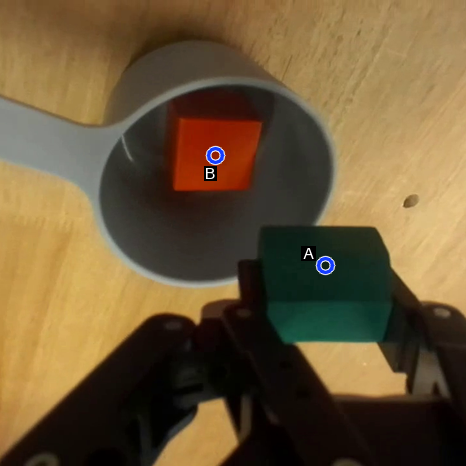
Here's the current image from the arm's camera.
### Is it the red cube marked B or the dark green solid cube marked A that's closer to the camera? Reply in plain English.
The dark green solid cube is closest.

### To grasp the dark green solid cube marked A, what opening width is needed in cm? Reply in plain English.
About 4 cm, judging by the image.

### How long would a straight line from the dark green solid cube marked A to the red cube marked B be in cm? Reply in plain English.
I'd say 6 cm.

